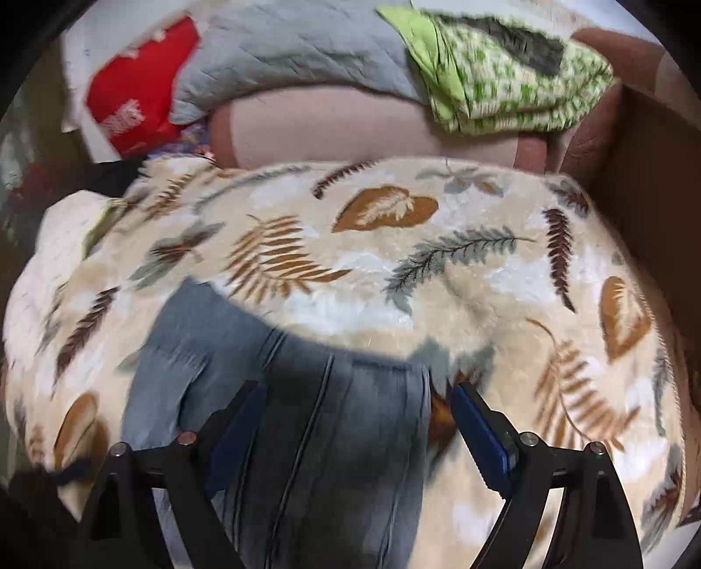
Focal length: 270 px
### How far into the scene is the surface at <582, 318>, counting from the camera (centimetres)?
The camera is 22.7 centimetres from the surface at <582, 318>.

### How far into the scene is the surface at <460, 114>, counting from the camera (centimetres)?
The camera is 35.6 centimetres from the surface at <460, 114>.

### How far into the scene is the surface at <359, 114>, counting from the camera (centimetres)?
The camera is 42.9 centimetres from the surface at <359, 114>.

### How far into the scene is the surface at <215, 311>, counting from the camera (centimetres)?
The camera is 18.5 centimetres from the surface at <215, 311>.

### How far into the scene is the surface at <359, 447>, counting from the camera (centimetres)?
The camera is 14.6 centimetres from the surface at <359, 447>.

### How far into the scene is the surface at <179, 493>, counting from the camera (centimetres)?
The camera is 4.5 centimetres from the surface at <179, 493>.

